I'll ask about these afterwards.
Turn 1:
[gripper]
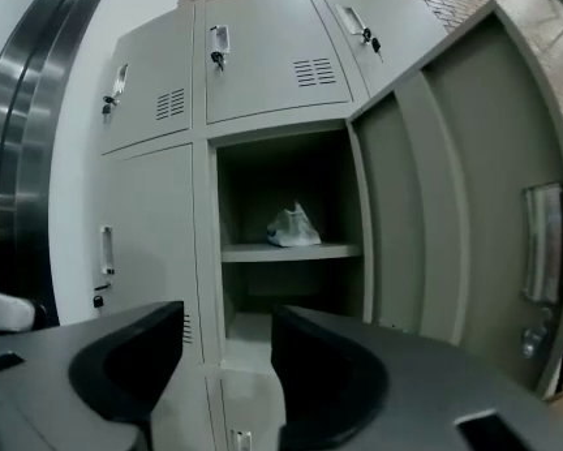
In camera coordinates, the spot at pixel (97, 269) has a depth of 32.8 cm.
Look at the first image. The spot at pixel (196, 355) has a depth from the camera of 32.0 cm.
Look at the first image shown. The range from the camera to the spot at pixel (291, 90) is 31.0 cm.
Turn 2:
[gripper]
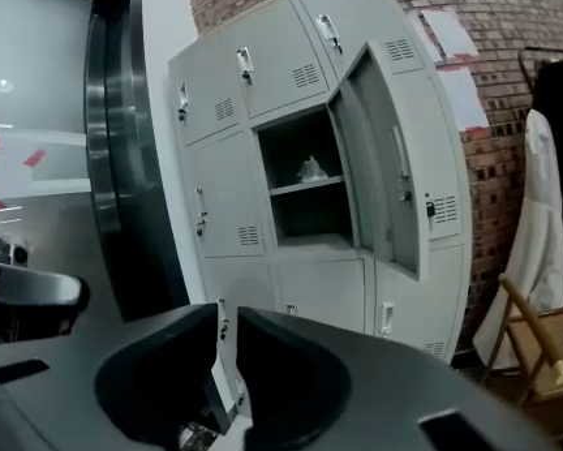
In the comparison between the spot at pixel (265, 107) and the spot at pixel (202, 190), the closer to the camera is the spot at pixel (265, 107).
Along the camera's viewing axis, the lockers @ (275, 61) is 52.0 cm out.
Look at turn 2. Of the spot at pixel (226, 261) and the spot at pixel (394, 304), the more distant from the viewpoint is the spot at pixel (226, 261).
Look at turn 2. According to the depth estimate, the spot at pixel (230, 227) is 68.1 cm from the camera.
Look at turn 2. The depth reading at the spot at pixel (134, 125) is 51.4 cm.
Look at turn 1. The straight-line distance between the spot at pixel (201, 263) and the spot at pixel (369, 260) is 27.3 cm.
